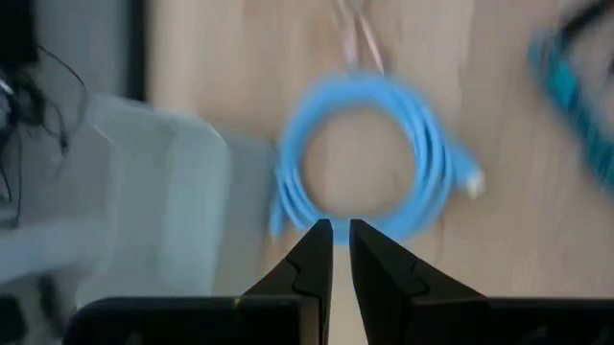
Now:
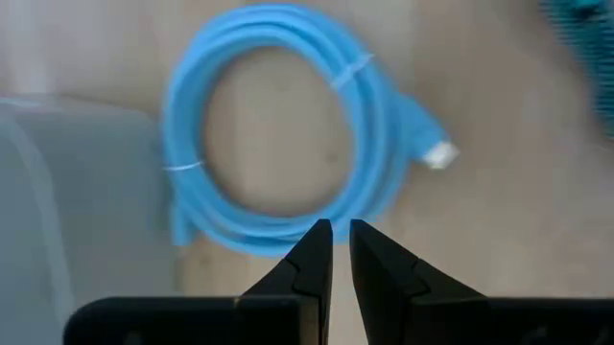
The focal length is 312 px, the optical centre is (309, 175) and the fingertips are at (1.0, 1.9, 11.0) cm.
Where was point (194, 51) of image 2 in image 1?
[309, 102]
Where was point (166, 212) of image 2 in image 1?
[268, 208]
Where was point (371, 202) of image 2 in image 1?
[426, 210]
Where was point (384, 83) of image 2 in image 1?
[441, 130]
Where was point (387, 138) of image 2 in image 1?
[440, 166]
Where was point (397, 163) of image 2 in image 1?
[445, 184]
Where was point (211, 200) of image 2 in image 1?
[301, 200]
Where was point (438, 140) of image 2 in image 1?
[475, 172]
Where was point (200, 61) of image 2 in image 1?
[313, 112]
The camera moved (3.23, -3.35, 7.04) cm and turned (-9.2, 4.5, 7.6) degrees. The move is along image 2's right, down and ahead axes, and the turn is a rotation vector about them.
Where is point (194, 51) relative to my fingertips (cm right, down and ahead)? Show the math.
Match in image 1: (309, 102)
Lens distortion: small
Without the rotation = (309, 102) rotated by (9.2, -4.5, -7.6) degrees = (270, 49)
Disparity in x = 270 − 194 = 76 px
Pixels from centre = 270 − 309 = -39 px
Depth = (focal length × move right − pixels from centre × move ahead) ÷ disparity = (312 × 3.23 − (-39) × 7.04) ÷ 76 = (1007.76 − (-274.56)) ÷ 76 = 1282.32 ÷ 76 = 16.9 cm
Right of the camera ≈ -6.3 cm
Down from the camera ≈ -6.8 cm
Offset = (right, down, depth) − fingertips = (-6.3, -6.8, 16.9) − (1.0, 1.9, 11.0) = (-7.3, -8.7, 5.9) cm
Between the fingers? no
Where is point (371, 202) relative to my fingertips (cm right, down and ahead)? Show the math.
Match in image 1: (426, 210)
Lens distortion: small
Without the rotation = (426, 210) rotated by (9.2, -4.5, -7.6) degrees = (399, 146)
Disparity in y = 146 − 202 = -56 px
Pixels from centre = 146 − 175 = -29 px
Depth = (focal length × move down − pixels from centre × move ahead) ÷ disparity = (312 × (-3.35) − (-29) × 7.04) ÷ (-56) = (-1045.2 − (-204.16)) ÷ (-56) = -841.04 ÷ (-56) = 15.0 cm
Right of the camera = (x − centre x) × depth ÷ focal length = (371 − 309) × 15.0 ÷ 312 = 3.0 cm
Down from the camera = (y − centre y) × depth ÷ focal length = (202 − 175) × 15.0 ÷ 312 = 1.3 cm
Offset = (right, down, depth) − fingertips = (3.0, 1.3, 15.0) − (1.0, 1.9, 11.0) = (2.0, -0.6, 4.0) cm
Between the fingers? no
